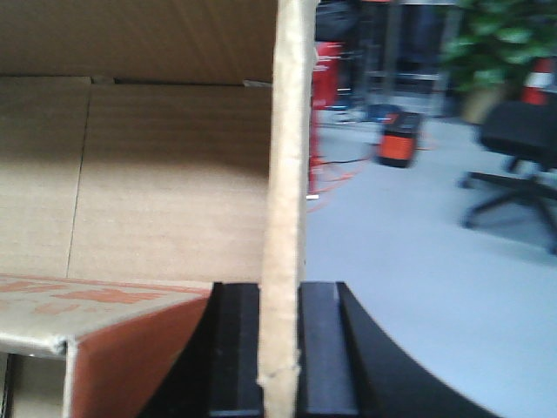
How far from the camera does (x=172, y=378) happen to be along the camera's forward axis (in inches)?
3.04

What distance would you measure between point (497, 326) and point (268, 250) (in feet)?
5.76

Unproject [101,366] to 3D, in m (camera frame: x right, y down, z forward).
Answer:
(-0.056, 0.054, 0.139)

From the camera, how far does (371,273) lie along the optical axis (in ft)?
6.12

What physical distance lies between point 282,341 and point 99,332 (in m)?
0.08

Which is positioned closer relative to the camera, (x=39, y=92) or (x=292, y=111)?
(x=292, y=111)

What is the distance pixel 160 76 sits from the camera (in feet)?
0.93

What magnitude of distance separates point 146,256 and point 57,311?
117 mm

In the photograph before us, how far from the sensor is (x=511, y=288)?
1757mm

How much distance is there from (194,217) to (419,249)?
1892mm

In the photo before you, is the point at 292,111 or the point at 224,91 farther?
the point at 224,91

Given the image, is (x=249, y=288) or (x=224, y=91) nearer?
(x=249, y=288)

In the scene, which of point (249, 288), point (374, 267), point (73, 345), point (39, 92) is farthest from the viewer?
point (374, 267)

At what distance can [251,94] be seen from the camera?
28.8 cm

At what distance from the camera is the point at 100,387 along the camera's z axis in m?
0.14

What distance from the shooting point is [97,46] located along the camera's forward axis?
0.25 metres

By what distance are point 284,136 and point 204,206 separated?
0.18 meters

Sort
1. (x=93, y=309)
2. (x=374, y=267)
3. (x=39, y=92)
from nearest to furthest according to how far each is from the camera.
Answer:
(x=93, y=309) < (x=39, y=92) < (x=374, y=267)

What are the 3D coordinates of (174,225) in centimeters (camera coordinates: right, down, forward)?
(-6.8, 2.0, 28.4)

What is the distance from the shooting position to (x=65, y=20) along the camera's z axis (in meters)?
0.22

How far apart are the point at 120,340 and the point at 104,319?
0.01 metres

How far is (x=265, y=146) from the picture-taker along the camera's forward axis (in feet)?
0.96

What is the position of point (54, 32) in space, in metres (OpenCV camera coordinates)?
(-0.123, -0.090, 0.239)
